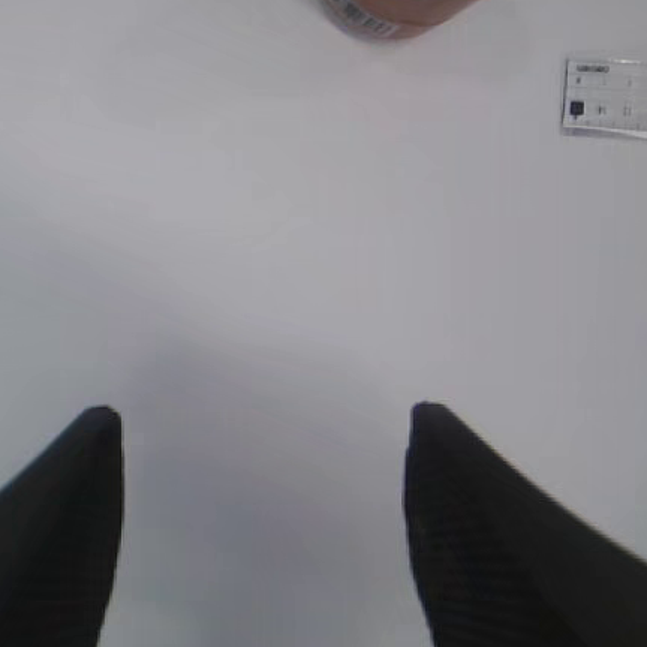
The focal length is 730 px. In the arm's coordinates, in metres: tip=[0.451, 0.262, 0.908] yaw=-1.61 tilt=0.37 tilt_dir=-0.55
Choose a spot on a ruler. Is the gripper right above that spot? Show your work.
Ruler: at (616, 98)
Where the gripper would land: (186, 332)
Gap right in the image ≈ 0.166 m
Gap up in the image ≈ 0.088 m
Image right, in the arm's axes = (cos(yaw), sin(yaw)) = (cos(-1.61), sin(-1.61)) = (-0.039, -0.999)
Image up, in the arm's axes = (-sin(yaw), cos(yaw)) = (0.999, -0.039)
Move = gap right × image right + gap up × image up = 0.166 × (-0.039, -0.999) + 0.088 × (0.999, -0.039) = (0.081, -0.169) m
Goal = tip + move = (0.451, 0.262) + (0.081, -0.169) = (0.532, 0.093) m
Distance to move = √(0.081² + (-0.169)²) = 0.187 m
Lined up (within 0.02 m)? 0.187 ≥ 0.02, so no
